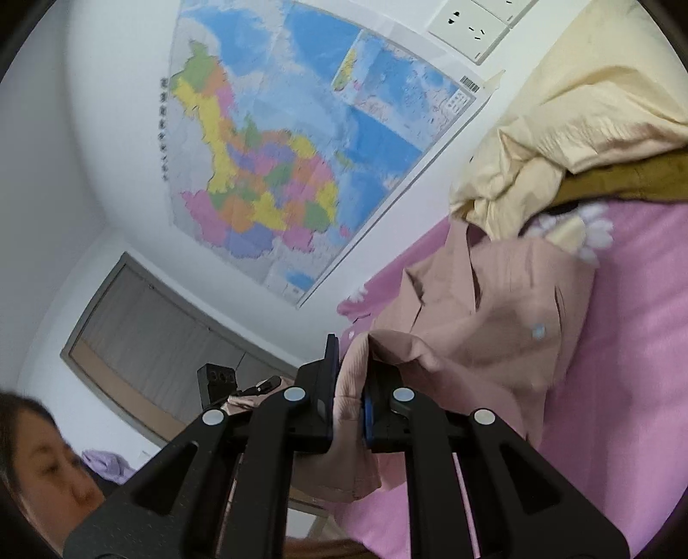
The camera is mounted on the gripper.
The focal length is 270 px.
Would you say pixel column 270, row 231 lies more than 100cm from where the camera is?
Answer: No.
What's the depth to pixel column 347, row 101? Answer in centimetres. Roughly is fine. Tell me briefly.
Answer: Maybe 38cm.
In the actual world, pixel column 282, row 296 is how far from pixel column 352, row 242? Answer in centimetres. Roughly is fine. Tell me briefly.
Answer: 50cm
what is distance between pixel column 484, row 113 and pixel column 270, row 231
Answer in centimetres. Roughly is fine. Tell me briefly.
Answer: Estimated: 62cm.
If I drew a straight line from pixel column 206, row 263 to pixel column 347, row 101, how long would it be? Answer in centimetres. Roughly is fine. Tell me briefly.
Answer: 98cm or so.
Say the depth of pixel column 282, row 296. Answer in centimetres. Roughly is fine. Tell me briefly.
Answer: It's roughly 104cm from the lens.
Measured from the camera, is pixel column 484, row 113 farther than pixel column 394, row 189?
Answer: No.
